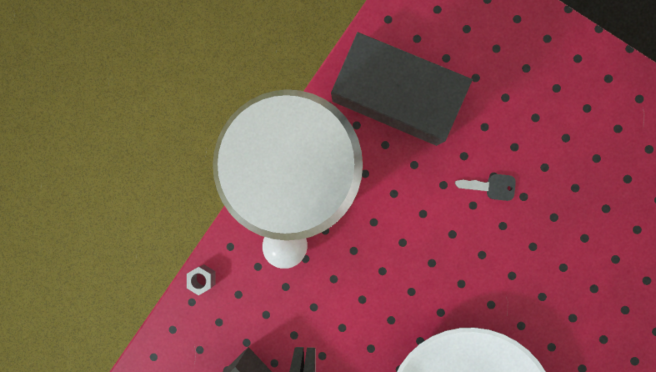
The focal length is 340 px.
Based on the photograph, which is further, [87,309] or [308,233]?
[87,309]

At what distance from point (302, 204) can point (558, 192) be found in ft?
0.70

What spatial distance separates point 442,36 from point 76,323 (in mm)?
1231

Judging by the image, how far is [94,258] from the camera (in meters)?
1.00

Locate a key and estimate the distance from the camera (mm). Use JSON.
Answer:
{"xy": [493, 186], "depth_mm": 259}

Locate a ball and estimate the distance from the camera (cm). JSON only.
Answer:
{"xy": [284, 252], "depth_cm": 23.8}

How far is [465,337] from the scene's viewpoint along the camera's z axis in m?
0.25

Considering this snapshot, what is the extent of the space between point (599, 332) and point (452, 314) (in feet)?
0.37

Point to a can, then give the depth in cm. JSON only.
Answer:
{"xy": [287, 164], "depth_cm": 16.1}

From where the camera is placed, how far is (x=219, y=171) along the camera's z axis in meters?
0.16

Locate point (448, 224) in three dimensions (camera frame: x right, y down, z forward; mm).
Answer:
(95, 30, 264)

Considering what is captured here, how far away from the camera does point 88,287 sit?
100.3 cm

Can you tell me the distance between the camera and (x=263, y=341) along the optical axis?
0.891 ft

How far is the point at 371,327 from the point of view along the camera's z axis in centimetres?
26.6

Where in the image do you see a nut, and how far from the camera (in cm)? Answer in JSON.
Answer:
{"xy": [194, 283], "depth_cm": 27.0}

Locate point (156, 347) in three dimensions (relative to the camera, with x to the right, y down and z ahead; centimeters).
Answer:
(-14.1, 13.2, 27.7)

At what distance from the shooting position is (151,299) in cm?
99.1

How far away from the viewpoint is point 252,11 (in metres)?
0.99

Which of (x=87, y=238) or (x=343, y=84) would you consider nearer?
(x=343, y=84)

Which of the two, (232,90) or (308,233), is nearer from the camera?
(308,233)

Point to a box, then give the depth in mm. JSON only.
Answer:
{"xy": [400, 89], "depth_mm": 242}

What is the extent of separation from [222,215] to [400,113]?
0.16m
